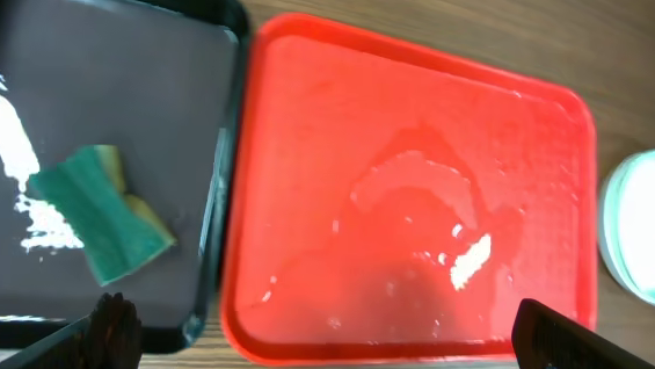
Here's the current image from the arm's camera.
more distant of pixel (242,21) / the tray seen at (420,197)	the tray seen at (420,197)
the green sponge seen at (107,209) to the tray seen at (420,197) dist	26.8 centimeters
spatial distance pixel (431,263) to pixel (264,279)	16.3 centimeters
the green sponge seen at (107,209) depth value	25.8 centimeters
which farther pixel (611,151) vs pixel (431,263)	pixel (611,151)
